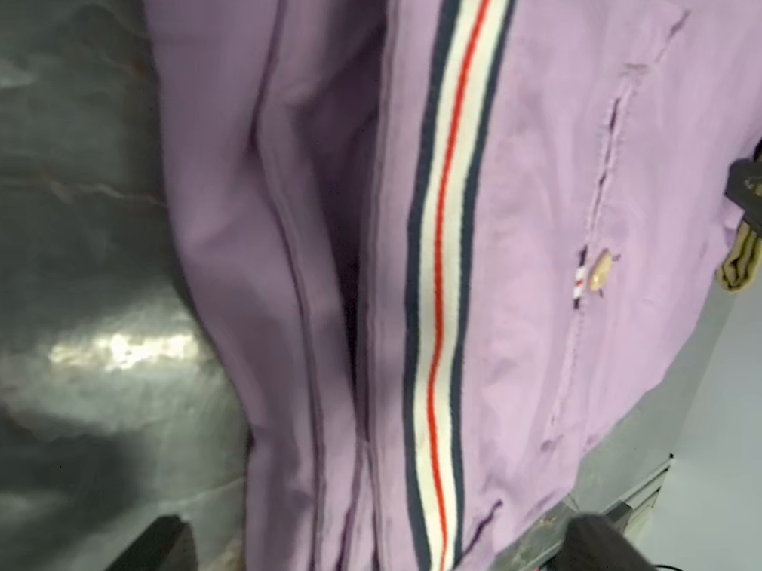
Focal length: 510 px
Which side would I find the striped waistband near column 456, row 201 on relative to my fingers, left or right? right
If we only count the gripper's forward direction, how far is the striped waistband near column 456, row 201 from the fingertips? approximately 3.0 cm
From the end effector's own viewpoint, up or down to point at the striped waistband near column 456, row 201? up
